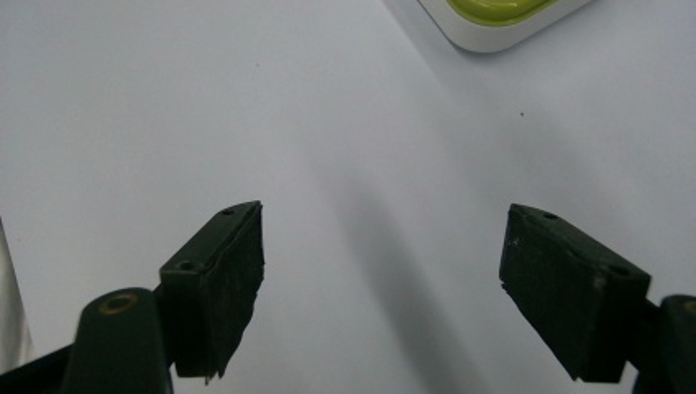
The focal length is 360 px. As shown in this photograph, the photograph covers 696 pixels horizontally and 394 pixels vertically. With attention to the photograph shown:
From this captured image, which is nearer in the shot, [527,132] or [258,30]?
[527,132]

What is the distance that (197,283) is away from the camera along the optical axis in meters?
0.065

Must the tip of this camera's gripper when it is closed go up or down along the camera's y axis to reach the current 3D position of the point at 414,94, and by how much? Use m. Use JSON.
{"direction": "up", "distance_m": 0.057}

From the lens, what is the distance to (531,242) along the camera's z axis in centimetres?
8.4

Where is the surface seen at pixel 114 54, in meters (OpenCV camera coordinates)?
(-0.136, -0.083, 0.207)

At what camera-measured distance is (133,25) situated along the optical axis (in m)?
0.210

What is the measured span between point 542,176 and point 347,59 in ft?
0.364

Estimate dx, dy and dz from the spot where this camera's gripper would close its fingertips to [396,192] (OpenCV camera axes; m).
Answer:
(0.014, -0.008, 0.055)

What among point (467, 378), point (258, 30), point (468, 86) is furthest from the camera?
point (258, 30)

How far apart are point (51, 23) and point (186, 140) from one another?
0.420 feet

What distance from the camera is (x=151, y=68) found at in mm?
201

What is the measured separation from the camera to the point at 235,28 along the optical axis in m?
0.199

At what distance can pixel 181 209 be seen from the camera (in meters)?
0.180

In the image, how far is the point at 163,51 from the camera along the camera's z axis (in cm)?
20.3

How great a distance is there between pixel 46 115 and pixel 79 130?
0.025 m

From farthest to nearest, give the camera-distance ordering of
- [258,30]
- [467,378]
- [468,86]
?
1. [258,30]
2. [468,86]
3. [467,378]

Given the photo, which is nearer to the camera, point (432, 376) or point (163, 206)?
point (432, 376)

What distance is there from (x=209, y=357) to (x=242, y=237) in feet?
0.085

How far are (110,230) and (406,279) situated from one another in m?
0.151

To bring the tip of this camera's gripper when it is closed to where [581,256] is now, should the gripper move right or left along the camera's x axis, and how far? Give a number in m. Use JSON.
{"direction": "right", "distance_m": 0.037}

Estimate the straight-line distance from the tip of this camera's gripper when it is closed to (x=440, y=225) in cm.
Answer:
6.0

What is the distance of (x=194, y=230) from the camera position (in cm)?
17.6

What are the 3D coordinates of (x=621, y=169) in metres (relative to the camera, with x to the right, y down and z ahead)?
(0.122, -0.012, 0.158)

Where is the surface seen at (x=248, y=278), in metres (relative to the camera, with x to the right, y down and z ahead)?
(-0.024, 0.020, 0.086)

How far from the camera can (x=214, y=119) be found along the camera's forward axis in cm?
18.8

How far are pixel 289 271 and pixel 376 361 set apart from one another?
2.17 inches

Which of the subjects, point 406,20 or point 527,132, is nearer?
point 527,132
